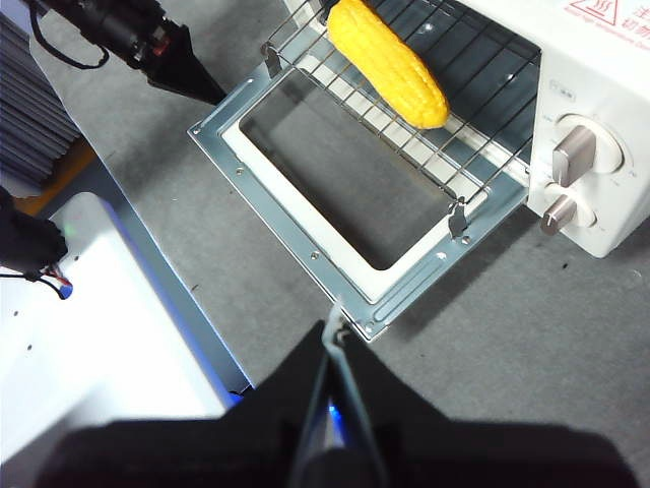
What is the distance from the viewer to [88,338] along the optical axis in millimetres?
474

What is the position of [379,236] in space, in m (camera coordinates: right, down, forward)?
(0.042, -0.006, 0.414)

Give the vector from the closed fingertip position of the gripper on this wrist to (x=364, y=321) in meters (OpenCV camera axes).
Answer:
(0.024, 0.035, 0.215)

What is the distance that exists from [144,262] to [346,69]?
292 millimetres

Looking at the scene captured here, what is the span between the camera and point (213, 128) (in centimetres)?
46.6

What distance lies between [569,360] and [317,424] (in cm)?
29.5

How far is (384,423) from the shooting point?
2.90 inches

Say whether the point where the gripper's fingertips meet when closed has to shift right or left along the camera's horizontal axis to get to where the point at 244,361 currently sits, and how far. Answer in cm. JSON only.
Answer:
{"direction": "left", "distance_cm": 8.0}

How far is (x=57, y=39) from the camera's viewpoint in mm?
685

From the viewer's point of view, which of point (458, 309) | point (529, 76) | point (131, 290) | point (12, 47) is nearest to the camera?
point (458, 309)

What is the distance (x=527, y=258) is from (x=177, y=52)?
0.367 meters

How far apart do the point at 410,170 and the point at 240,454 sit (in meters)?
0.392

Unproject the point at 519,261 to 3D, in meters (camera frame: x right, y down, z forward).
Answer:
(0.149, 0.015, 0.367)

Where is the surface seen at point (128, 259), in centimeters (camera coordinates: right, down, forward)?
(-22.1, 1.9, 49.7)

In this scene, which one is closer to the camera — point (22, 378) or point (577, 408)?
point (577, 408)

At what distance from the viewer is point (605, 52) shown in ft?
0.618

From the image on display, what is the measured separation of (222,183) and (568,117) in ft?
1.166

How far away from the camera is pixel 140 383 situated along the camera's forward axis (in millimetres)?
438

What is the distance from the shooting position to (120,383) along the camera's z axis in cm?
44.5

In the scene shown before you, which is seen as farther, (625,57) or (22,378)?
(22,378)

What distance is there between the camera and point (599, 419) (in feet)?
1.034

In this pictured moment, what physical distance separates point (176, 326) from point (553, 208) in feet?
1.153

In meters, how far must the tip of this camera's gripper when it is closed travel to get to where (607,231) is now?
0.225

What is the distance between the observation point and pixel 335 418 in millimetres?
113

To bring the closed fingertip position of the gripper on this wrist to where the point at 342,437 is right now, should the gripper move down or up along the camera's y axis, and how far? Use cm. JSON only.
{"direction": "down", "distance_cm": 1.8}

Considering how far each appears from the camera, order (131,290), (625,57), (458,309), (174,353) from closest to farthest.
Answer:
(625,57)
(458,309)
(174,353)
(131,290)

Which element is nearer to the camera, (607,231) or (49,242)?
(607,231)
